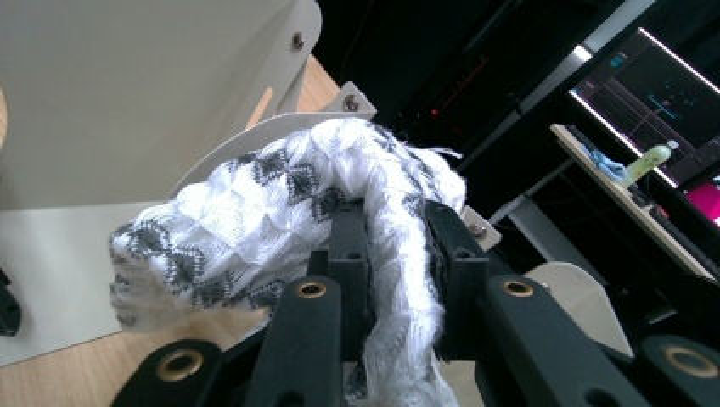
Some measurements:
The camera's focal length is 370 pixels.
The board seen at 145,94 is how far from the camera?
Around 7.4 inches.

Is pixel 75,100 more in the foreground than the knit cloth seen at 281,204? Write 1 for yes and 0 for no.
0

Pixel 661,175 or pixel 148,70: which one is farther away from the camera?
Pixel 661,175 is more distant.

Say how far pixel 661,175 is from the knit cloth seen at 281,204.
It's about 73.7 inches.

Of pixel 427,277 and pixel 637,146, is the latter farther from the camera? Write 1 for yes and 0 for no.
1

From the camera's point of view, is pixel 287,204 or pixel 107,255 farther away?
Looks like pixel 107,255.

